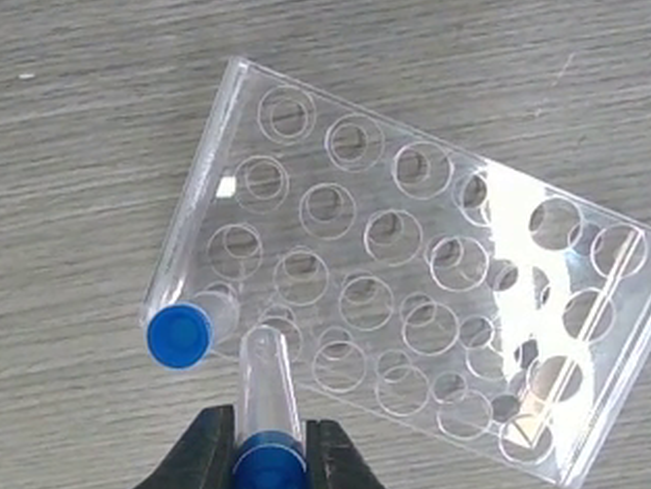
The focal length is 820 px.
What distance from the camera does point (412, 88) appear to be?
0.245 metres

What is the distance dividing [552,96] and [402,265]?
0.065m

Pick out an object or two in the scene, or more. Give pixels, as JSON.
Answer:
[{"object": "clear tube rack", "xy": [448, 279]}]

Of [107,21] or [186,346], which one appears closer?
[186,346]

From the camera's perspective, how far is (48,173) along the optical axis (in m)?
0.243

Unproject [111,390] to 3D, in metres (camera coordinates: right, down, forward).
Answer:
(-0.068, 0.046, 0.253)

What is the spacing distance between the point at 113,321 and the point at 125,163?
0.160 ft

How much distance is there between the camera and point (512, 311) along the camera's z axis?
253 mm

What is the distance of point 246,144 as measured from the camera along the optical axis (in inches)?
9.63

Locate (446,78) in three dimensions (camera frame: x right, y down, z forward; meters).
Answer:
(0.035, -0.047, 0.245)

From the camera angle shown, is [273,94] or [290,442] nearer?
[290,442]

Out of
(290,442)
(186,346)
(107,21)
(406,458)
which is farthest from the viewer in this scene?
(406,458)

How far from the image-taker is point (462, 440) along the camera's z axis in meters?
0.260

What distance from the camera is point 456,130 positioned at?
0.247 meters

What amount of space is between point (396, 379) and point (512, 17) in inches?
4.40

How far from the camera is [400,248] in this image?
0.250 meters

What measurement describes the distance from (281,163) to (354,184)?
0.022 m

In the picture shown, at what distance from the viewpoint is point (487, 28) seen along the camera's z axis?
24.3cm
